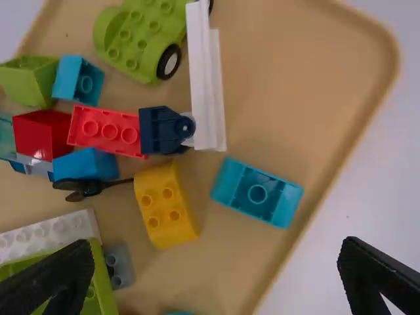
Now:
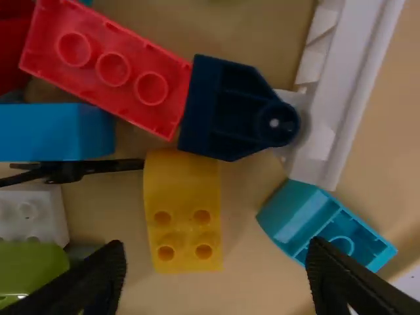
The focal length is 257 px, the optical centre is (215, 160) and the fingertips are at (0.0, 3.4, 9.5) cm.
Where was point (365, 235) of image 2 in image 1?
[272, 181]
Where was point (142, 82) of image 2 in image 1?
[124, 133]
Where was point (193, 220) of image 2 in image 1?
[163, 197]
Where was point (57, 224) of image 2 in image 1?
[92, 227]
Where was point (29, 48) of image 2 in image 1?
[70, 133]
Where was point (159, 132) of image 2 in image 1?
[137, 155]
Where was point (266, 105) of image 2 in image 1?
[174, 120]
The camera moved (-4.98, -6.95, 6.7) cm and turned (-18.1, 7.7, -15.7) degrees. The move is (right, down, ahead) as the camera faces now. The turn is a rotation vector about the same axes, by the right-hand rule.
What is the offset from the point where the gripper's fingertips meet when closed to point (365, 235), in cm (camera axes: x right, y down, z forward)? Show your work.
Same point in image 1: (272, 181)
Lens distortion: small
Corrected for the turn = (272, 181) rotated by (18.1, -7.7, 15.7) degrees = (241, 110)
Shift in y = 110 - 235 = -125 px
Pixels from centre = 110 - 160 = -50 px
Depth = (focal length * move down - pixels from centre * move ahead) / shift = (257 * (-6.95) - (-50) * 6.7) / (-125) = (-1786.15 - (-335)) / (-125) = -1451.15 / (-125) = 11.6 cm
Right of the camera = (x - centre x) * depth / focal length = (365 - 215) * 11.6 / 257 = 6.8 cm
Down from the camera = (y - centre y) * depth / focal length = (235 - 160) * 11.6 / 257 = 3.4 cm
From the fingertips = (right, down, depth) - fingertips = (6.8, 3.4, 11.6) - (0.0, 3.4, 9.5) = (6.8, 0.0, 2.1) cm
Would closing now pinch that exact spot? no
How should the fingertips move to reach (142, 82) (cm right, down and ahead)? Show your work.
Same point in image 1: (124, 133)
Lens distortion: small
Corrected for the turn = (124, 133) rotated by (18.1, -7.7, 15.7) degrees = (96, 7)
Shift in y = 7 - 82 = -75 px
Pixels from centre = 7 - 160 = -153 px
Depth = (focal length * move down - pixels from centre * move ahead) / shift = (257 * (-6.95) - (-153) * 6.7) / (-75) = (-1786.15 - (-1025.1)) / (-75) = -761.05 / (-75) = 10.1 cm
Right of the camera = (x - centre x) * depth / focal length = (142 - 215) * 10.1 / 257 = -2.9 cm
Down from the camera = (y - centre y) * depth / focal length = (82 - 160) * 10.1 / 257 = -3.1 cm
From the fingertips = (right, down, depth) - fingertips = (-2.9, -3.1, 10.1) - (0.0, 3.4, 9.5) = (-2.9, -6.5, 0.6) cm
Would closing now pinch that exact spot? no
